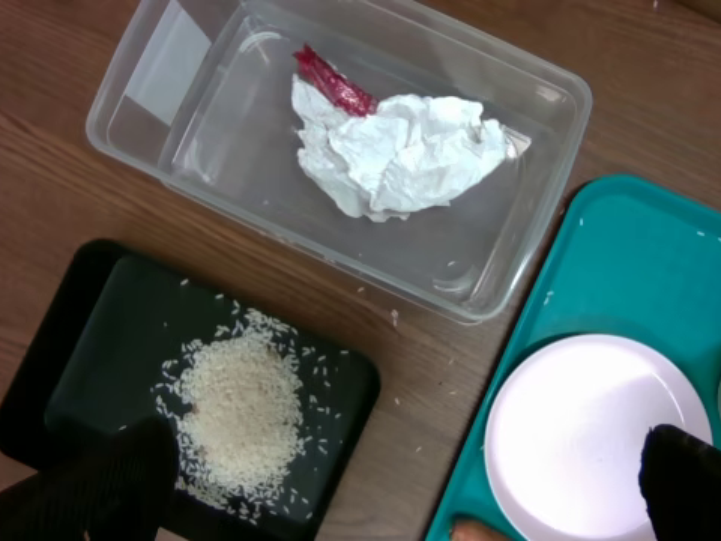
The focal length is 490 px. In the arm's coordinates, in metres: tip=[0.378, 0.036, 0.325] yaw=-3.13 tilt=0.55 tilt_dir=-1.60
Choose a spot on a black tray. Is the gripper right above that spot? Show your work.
Black tray: pixel (125, 314)
Spot straight below the gripper: (399, 344)
Error right in the image ≈ -0.239 m
Error up in the image ≈ 0.023 m
Image right, in the arm's axes = (cos(yaw), sin(yaw)) = (cos(-3.13), sin(-3.13)) = (-1.000, -0.012)
Image up, in the arm's axes = (-sin(yaw), cos(yaw)) = (0.012, -1.000)
Move = error right × image right + error up × image up = -0.239 × (-1.000, -0.012) + 0.023 × (0.012, -1.000) = (0.239, -0.020) m
New position = tip + move = (0.378, 0.036) + (0.239, -0.020) = (0.617, 0.016) m
Length of the move = √(0.239² + (-0.020)²) = 0.240 m
Lined up (within 0.02 m)? 0.240 ≥ 0.02, so no
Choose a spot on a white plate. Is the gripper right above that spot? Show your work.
White plate: pixel (595, 389)
Spot straight below the gripper: (399, 344)
Error right in the image ≈ 0.168 m
Error up in the image ≈ -0.036 m
Image right, in the arm's axes = (cos(yaw), sin(yaw)) = (cos(-3.13), sin(-3.13)) = (-1.000, -0.012)
Image up, in the arm's axes = (-sin(yaw), cos(yaw)) = (0.012, -1.000)
Move = error right × image right + error up × image up = 0.168 × (-1.000, -0.012) + (-0.036) × (0.012, -1.000) = (-0.168, 0.034) m
New position = tip + move = (0.378, 0.036) + (-0.168, 0.034) = (0.210, 0.070) m
Length of the move = √((-0.168)² + 0.034²) = 0.171 m
Lined up (within 0.02 m)? 0.171 ≥ 0.02, so no
